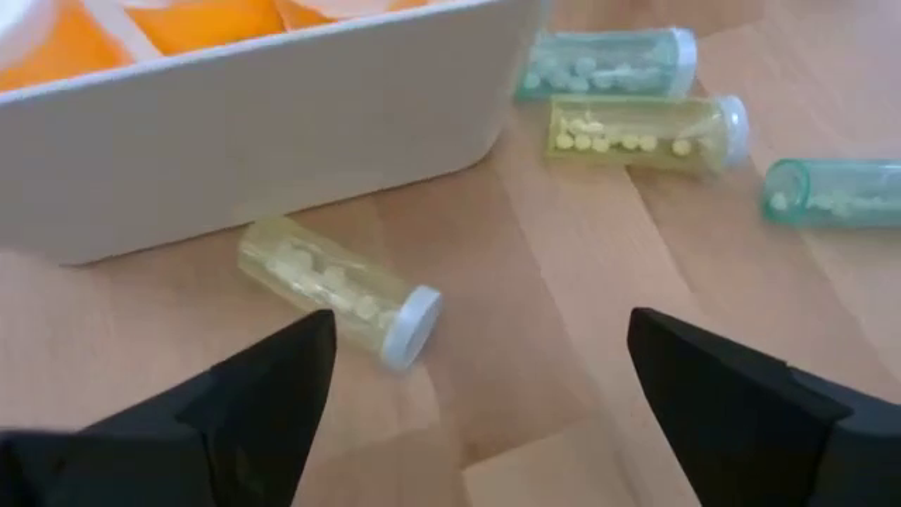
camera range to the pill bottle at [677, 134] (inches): 6.2
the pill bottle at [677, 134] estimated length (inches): 2.6
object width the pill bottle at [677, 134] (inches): 0.9
